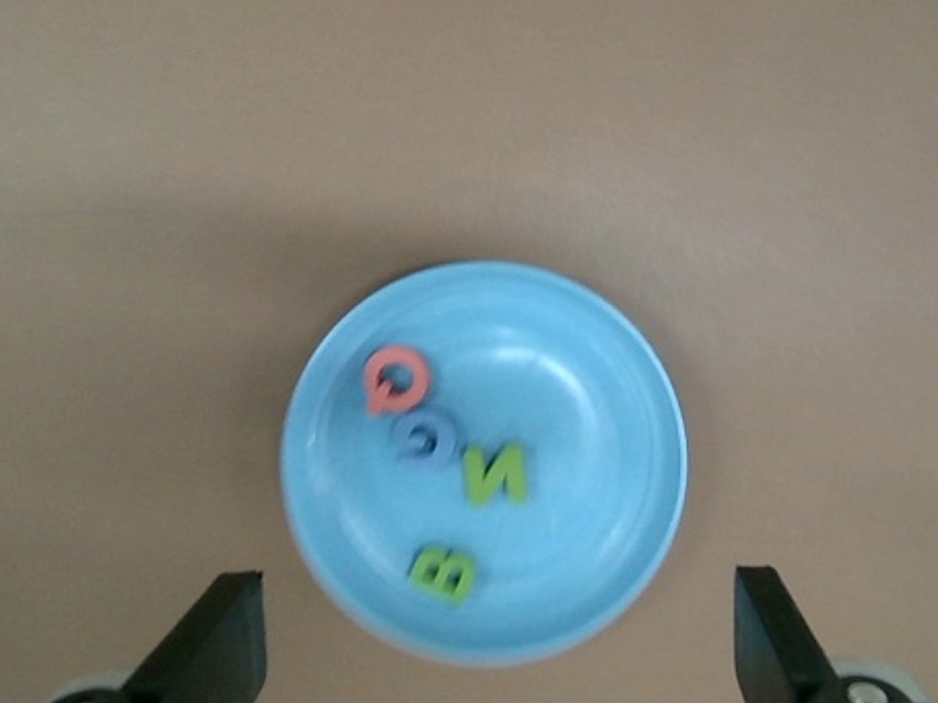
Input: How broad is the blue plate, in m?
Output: The blue plate: about 0.197 m.
